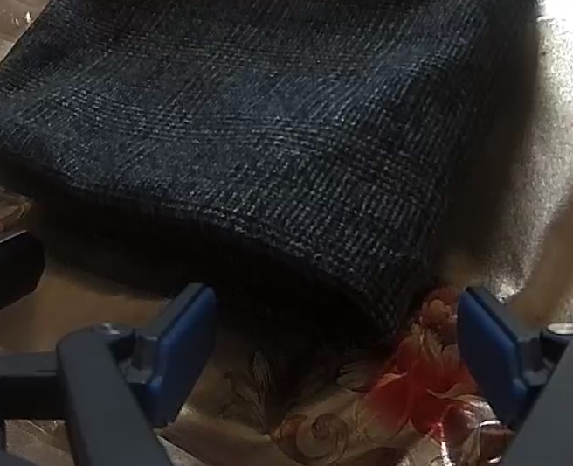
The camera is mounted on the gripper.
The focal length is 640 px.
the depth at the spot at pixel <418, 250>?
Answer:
0.17 meters
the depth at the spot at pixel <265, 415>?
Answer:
0.19 meters
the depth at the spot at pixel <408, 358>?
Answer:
0.19 meters
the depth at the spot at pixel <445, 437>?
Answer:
0.17 meters
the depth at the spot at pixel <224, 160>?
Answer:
0.19 meters
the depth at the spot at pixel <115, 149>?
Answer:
0.21 meters
